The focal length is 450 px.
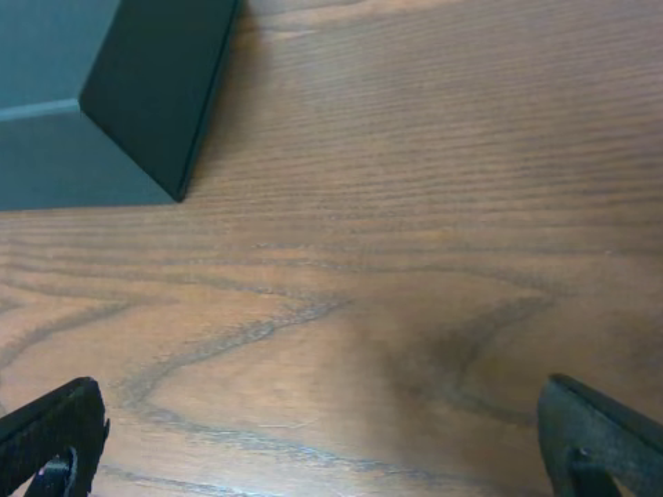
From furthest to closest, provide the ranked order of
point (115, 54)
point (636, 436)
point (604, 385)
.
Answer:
point (115, 54) > point (604, 385) > point (636, 436)

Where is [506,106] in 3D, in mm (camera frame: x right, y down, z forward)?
(84, -68, 218)

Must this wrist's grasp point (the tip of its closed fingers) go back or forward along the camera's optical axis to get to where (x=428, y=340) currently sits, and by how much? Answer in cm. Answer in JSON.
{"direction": "forward", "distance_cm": 8.6}

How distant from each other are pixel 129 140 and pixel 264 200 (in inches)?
2.80

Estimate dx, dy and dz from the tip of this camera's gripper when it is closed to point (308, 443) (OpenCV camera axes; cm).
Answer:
(-0.5, 4.2, 8.0)

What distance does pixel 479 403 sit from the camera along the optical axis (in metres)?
0.166

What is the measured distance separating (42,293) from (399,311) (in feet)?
0.660

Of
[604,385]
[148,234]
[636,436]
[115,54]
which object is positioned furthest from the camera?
[148,234]

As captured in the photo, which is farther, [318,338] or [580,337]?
[318,338]

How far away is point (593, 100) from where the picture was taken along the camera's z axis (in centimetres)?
20.7

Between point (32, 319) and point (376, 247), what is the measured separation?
19.3 centimetres

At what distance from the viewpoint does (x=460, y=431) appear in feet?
0.536

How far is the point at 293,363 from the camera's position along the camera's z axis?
0.625 feet

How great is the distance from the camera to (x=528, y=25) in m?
0.236

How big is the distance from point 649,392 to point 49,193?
0.992ft

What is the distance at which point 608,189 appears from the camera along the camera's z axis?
0.615ft

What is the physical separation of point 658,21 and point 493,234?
0.442 feet

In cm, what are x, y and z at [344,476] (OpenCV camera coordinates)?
(0.5, 8.5, 16.7)

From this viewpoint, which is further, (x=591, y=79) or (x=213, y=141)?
(x=213, y=141)

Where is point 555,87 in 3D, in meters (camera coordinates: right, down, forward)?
(0.106, -0.076, 0.215)

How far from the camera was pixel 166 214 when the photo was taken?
246mm

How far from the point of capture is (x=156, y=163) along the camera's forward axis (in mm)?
227

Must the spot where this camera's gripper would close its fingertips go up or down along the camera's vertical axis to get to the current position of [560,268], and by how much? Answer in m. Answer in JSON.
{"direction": "up", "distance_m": 0.027}

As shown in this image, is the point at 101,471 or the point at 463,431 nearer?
the point at 463,431

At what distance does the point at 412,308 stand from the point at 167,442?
119 mm

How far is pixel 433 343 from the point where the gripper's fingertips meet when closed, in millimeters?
95

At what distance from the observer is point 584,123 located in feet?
0.667
